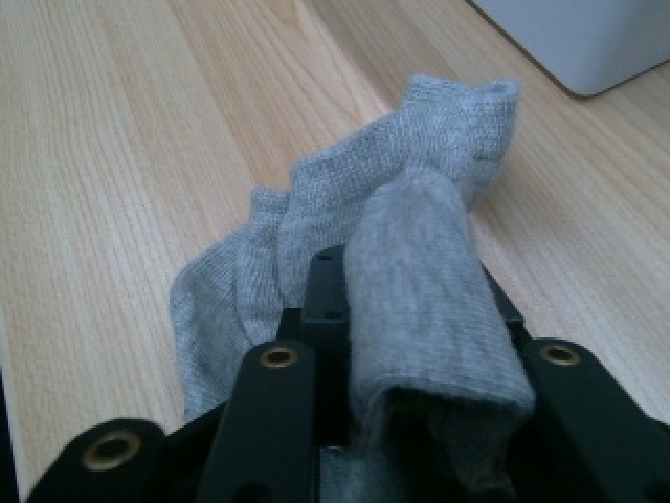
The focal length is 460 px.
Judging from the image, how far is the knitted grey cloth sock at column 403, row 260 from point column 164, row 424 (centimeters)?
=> ~6.5 centimeters
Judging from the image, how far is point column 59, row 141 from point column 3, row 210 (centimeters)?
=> ~2.9 centimeters
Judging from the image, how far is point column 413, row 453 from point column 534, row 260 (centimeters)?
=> ~6.8 centimeters
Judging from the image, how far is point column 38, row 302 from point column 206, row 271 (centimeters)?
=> ~5.9 centimeters
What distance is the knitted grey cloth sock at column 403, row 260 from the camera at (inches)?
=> ~3.0 inches
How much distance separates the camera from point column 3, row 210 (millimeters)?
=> ~147 millimeters
